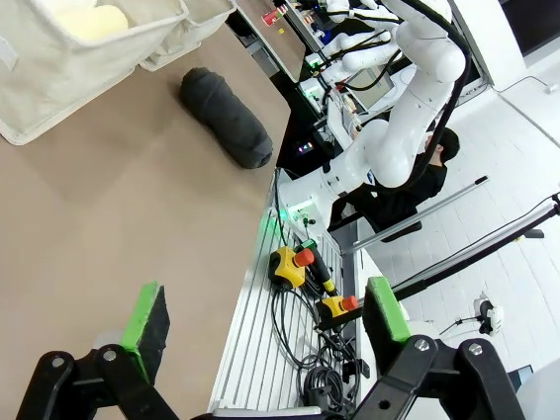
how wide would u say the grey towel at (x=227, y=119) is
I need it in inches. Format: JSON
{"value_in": 2.9}

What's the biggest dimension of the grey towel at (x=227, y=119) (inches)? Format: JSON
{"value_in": 8.5}

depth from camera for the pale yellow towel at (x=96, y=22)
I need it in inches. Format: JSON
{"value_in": 14.9}

